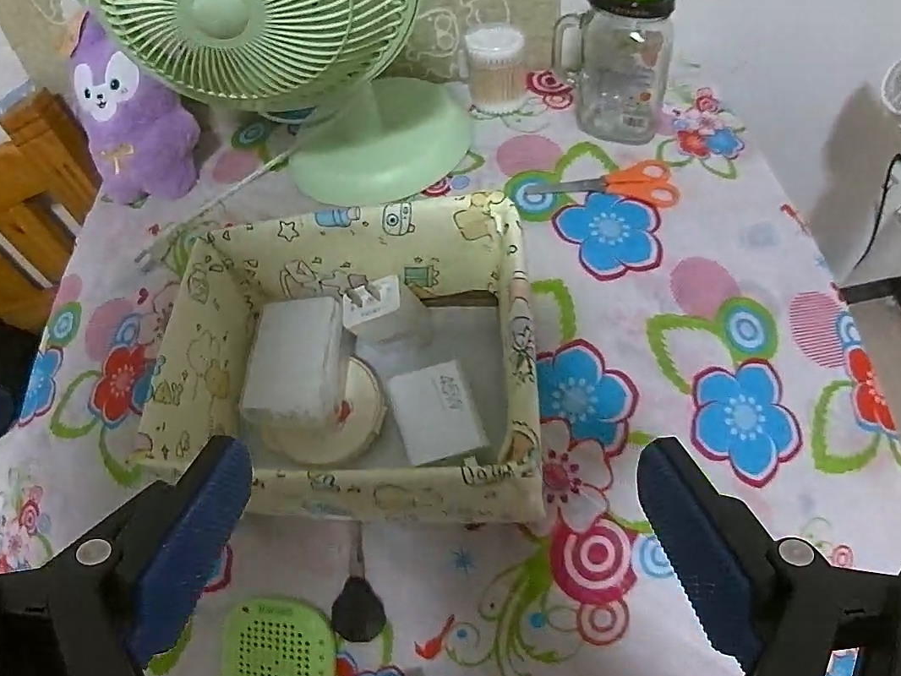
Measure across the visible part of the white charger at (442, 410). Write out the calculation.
True size ≈ 4.5 cm
Edge pixels: (397, 426), (473, 400)
Size in the image = √((473 - 397)² + (426 - 400)²) = 80 px
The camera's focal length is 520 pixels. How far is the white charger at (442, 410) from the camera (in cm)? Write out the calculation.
Depth = focal length × true size / size in the image = 520 × 4.5 / 80 = 29.2 cm
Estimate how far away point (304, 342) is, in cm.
30.2
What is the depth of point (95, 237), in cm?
47.5
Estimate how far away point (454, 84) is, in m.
0.514
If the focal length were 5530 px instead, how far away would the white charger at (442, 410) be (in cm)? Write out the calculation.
Depth = focal length × true size / size in the image = 5530 × 4.5 / 80 = 311.1 cm
